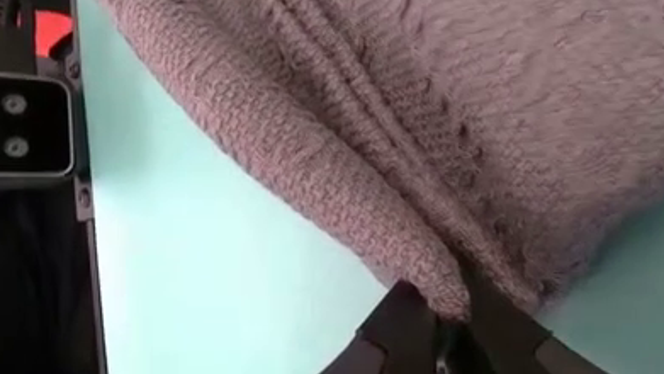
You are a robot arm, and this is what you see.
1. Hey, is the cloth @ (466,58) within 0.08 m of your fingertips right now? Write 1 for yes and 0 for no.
1
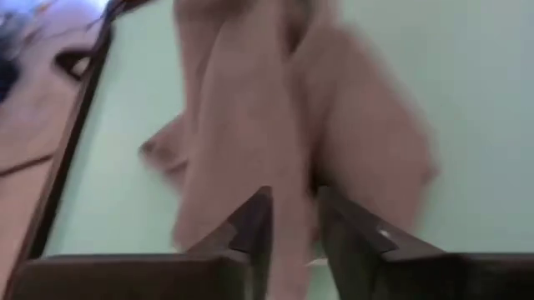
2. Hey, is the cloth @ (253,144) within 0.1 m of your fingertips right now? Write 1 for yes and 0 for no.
1
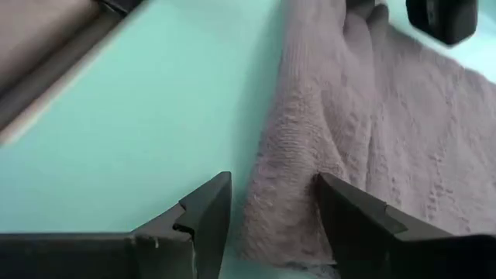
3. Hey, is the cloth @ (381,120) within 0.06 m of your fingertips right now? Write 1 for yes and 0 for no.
0
